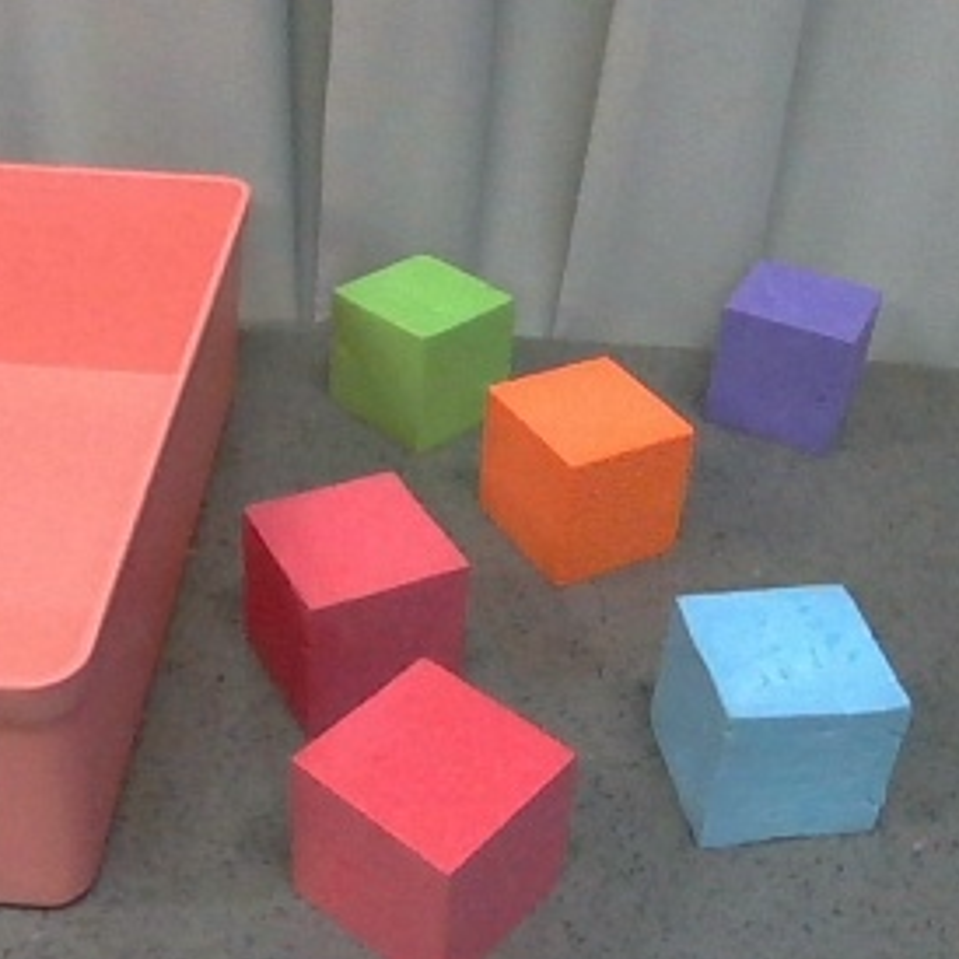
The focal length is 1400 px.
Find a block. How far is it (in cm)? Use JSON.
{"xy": [435, 792], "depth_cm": 39.0}
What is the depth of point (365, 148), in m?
0.66
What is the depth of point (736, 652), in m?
0.44
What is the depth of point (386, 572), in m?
0.47
